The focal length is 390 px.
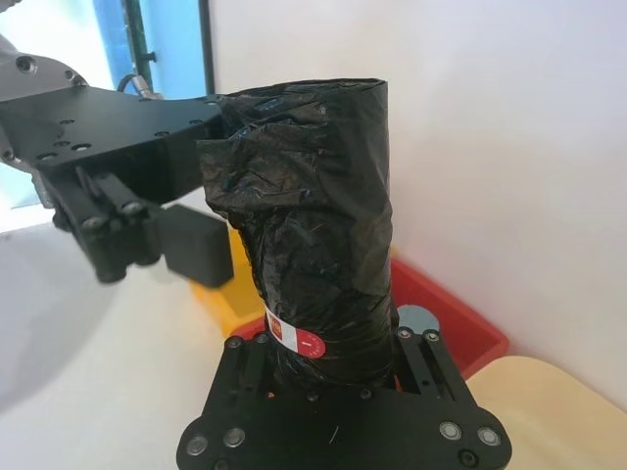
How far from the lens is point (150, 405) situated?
0.397 m

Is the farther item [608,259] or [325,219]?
[608,259]

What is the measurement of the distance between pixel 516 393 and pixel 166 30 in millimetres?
1243

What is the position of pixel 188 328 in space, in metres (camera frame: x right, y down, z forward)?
(-0.157, 0.117, 0.476)

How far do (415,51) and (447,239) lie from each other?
214 millimetres

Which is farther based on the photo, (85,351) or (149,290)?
(149,290)

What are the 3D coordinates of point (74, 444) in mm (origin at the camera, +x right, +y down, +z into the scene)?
(-231, 202, 367)

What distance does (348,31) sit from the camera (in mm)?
496

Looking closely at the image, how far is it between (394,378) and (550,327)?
0.310 metres

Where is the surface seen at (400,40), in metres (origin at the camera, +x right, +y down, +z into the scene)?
(0.096, -0.219, 0.432)

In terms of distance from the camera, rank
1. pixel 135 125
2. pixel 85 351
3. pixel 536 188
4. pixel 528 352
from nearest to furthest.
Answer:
pixel 135 125
pixel 536 188
pixel 528 352
pixel 85 351

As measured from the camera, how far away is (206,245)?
11.3 cm

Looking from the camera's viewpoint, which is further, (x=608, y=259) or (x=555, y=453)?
(x=555, y=453)

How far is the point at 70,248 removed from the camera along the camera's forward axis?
58.7 centimetres

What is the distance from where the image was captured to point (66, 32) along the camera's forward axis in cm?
161.6

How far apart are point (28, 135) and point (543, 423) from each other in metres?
0.471

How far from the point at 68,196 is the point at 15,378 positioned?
43.3 centimetres

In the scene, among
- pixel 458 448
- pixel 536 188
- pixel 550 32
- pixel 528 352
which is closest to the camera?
pixel 458 448

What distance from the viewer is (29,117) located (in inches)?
6.03

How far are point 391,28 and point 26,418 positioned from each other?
0.570m

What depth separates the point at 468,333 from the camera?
16.75 inches

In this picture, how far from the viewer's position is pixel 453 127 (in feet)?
1.335

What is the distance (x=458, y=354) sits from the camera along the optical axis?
1.456 feet
